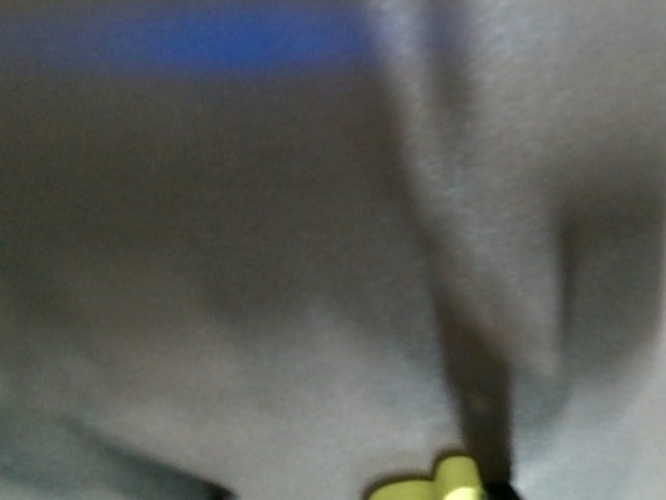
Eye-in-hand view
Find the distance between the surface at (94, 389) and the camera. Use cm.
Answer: About 11.2 centimetres.
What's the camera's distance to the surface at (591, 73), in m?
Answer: About 0.077 metres.
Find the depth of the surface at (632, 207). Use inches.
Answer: About 3.6 inches.
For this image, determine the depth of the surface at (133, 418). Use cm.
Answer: About 11.8 centimetres.
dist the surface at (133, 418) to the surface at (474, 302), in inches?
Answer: About 2.6 inches.
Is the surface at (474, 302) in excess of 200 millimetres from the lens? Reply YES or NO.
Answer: NO.
